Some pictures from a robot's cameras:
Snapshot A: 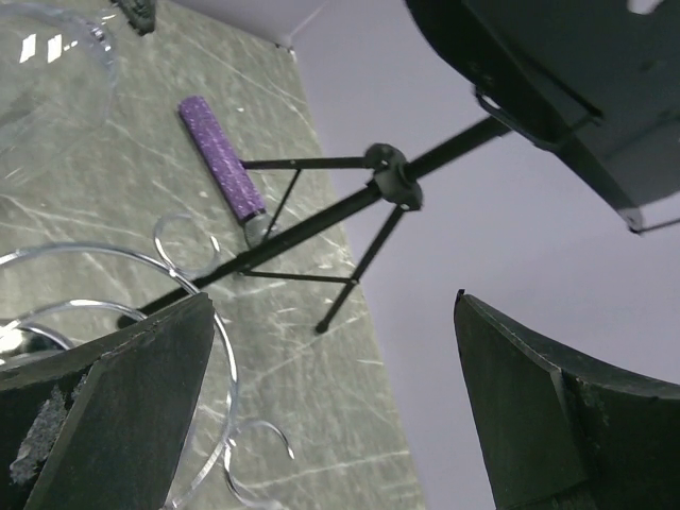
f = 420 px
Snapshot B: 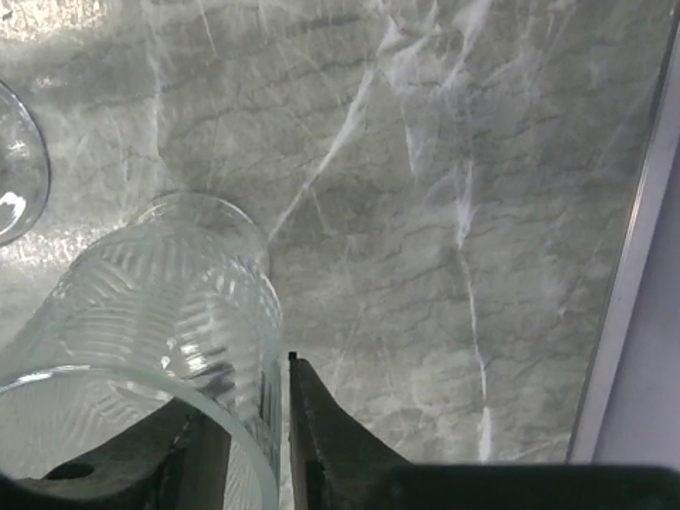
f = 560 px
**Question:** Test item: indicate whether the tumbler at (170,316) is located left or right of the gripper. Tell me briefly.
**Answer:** Going by the photo, left.

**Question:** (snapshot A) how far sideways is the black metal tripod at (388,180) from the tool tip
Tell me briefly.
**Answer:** For the black metal tripod at (388,180): 0.039 m to the right.

